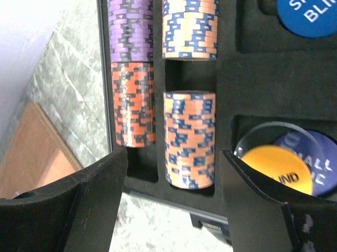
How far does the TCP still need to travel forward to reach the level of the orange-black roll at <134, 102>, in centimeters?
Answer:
It's 4.6 centimeters.
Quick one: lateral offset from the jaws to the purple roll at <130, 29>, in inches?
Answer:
About 1.2 inches left, I think.
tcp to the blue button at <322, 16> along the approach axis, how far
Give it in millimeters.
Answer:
Around 55 millimeters forward.
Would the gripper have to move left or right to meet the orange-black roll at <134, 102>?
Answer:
It's left for the orange-black roll at <134, 102>.
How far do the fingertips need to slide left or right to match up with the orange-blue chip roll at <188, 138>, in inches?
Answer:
0.4 inches right to line up with the orange-blue chip roll at <188, 138>.
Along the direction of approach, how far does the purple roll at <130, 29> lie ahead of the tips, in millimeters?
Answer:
79 millimeters along the approach axis.
